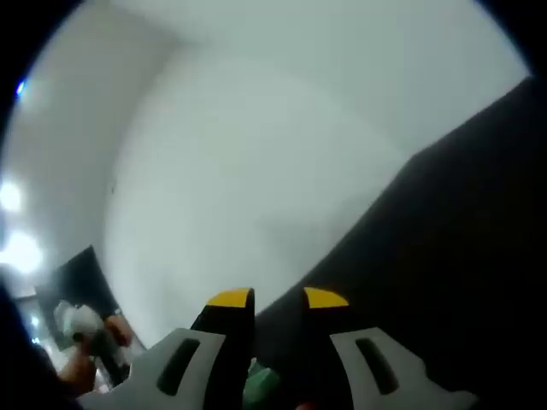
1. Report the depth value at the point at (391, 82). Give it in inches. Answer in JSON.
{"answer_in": 11.6}
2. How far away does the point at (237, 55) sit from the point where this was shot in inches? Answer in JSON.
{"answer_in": 26.5}
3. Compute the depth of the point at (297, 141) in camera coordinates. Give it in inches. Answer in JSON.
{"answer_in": 24.3}
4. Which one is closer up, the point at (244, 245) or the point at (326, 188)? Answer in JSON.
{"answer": "point at (326, 188)"}
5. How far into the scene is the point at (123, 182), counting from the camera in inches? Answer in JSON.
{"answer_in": 42.4}
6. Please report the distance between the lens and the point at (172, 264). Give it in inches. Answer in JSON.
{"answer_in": 34.4}
